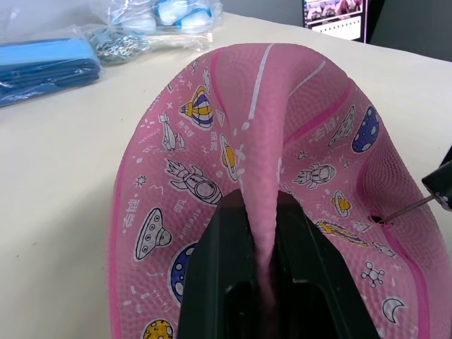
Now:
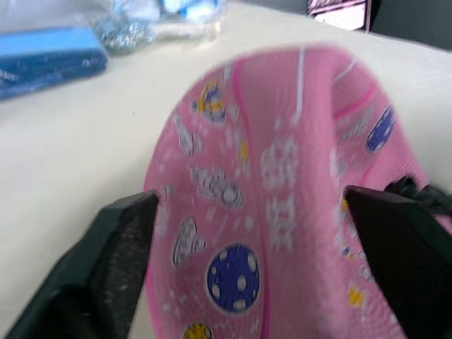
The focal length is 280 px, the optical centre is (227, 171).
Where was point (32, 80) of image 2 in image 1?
[26, 88]
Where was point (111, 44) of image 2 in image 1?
[106, 54]
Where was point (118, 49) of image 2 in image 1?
[112, 59]
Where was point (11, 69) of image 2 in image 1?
[6, 78]
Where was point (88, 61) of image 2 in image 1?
[81, 71]
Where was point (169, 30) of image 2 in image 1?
[162, 41]
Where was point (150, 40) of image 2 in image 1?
[143, 50]
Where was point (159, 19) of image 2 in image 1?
[155, 30]
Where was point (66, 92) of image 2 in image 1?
[59, 100]
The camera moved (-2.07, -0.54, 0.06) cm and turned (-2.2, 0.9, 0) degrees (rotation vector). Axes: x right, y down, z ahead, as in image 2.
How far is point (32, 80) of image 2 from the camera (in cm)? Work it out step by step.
In image 1: (26, 88)
Lens distortion: too large to triangulate
Depth ≈ 36.8 cm
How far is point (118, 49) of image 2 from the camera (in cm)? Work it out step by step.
In image 1: (112, 59)
Lens distortion: small
With the camera's turn undone = (112, 59) rotated by (2.2, -0.9, 0) degrees = (105, 46)
Shift in x = 105 − 118 = -13 px
Pixels from centre = 105 − 227 = -122 px
Depth = (focal length × move right − pixels from centre × move ahead) / shift = (280 × (-2.07) − (-122) × 0.06) / (-13) = (-579.6 − (-7.32)) / (-13) = -572.28 / (-13) = 44.0 cm
